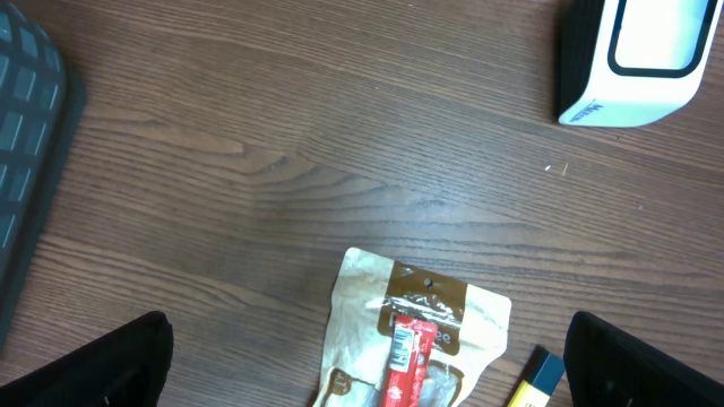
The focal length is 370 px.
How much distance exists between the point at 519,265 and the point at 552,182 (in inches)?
3.22

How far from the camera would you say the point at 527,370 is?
32.8 cm

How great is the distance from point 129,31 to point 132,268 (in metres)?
0.214

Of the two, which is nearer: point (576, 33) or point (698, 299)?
point (576, 33)

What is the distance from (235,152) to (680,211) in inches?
16.26

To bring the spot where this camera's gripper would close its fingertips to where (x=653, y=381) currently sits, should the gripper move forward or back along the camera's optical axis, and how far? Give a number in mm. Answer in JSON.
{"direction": "back", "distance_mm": 32}

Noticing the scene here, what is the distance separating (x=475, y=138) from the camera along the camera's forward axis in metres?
0.335

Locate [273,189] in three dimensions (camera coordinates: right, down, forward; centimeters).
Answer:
(-8.2, -1.4, 32.8)

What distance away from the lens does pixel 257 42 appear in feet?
1.092

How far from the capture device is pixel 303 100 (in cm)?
33.2

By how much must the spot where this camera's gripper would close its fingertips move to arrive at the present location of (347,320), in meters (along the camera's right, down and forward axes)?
(-0.013, 0.064, 0.214)

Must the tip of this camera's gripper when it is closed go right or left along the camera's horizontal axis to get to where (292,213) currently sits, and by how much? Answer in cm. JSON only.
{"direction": "left", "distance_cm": 6.3}

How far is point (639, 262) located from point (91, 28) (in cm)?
54.4

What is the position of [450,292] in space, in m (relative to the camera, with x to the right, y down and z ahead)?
(0.075, 0.077, 0.322)

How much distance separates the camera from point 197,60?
1.084 feet

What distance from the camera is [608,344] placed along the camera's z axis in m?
0.074

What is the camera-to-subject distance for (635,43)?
271 millimetres

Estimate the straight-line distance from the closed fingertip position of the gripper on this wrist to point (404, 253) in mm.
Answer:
237

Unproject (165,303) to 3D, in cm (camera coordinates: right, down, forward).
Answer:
(-17.5, 8.7, 32.1)

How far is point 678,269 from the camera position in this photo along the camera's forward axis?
1.102 feet

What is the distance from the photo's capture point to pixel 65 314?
31.8 centimetres

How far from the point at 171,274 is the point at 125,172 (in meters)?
0.100

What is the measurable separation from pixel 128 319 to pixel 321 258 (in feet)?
0.584
